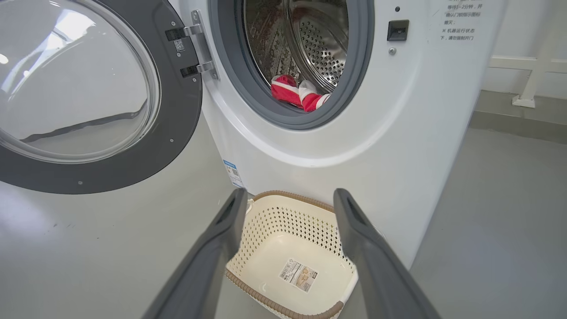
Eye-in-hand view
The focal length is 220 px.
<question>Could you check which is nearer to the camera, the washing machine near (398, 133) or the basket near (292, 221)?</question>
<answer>The washing machine</answer>
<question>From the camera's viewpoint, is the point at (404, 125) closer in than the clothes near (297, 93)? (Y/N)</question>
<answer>Y</answer>
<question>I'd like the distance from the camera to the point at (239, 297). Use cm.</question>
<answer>Approximately 50.2 cm</answer>
